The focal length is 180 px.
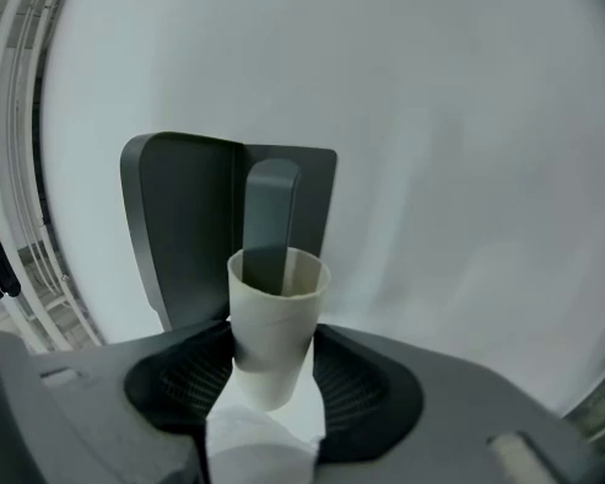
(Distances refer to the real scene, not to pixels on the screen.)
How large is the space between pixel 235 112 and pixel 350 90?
0.307 feet

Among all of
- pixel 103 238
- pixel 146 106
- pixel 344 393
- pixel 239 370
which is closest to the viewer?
pixel 344 393

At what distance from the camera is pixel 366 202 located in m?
0.136

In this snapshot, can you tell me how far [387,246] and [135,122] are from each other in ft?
1.043

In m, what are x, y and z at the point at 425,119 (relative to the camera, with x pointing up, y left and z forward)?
(0.082, -0.089, 0.105)

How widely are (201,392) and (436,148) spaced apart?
20.0 centimetres

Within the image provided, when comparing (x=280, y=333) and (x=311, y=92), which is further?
(x=311, y=92)

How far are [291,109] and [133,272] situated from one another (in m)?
0.389

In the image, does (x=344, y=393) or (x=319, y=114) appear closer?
(x=344, y=393)

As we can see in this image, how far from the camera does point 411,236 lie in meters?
0.137

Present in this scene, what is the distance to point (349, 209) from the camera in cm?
14.1

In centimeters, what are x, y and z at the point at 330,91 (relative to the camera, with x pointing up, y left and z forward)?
(10.7, -2.4, 11.1)

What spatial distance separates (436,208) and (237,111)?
175 millimetres

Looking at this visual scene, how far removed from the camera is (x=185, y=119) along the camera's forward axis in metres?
0.138

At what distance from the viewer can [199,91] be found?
0.125 metres

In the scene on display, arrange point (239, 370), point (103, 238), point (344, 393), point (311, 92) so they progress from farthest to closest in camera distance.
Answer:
point (103, 238), point (311, 92), point (239, 370), point (344, 393)

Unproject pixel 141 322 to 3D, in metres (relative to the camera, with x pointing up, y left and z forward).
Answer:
(-0.222, 0.410, 0.357)

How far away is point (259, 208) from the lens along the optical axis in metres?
0.068

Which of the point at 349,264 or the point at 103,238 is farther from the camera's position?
the point at 103,238

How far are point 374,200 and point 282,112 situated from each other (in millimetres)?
96

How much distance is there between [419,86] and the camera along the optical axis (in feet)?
0.318

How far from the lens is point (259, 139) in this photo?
13.4 centimetres

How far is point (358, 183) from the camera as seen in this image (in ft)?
0.433
